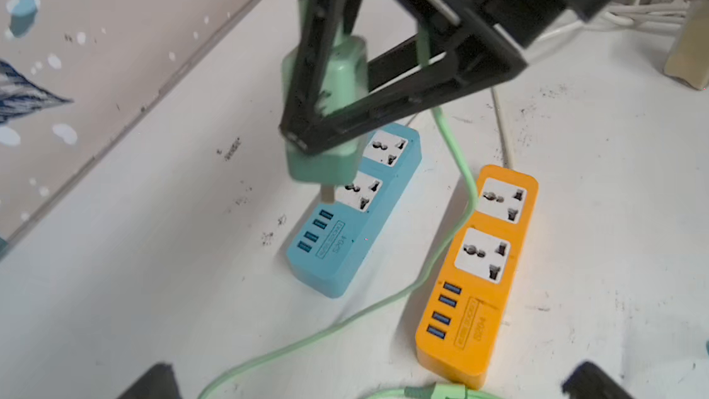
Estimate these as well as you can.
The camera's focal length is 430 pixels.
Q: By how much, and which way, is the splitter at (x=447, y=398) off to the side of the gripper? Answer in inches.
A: 2.0 inches to the right
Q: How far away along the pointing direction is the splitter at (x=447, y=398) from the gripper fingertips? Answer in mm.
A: 114 millimetres
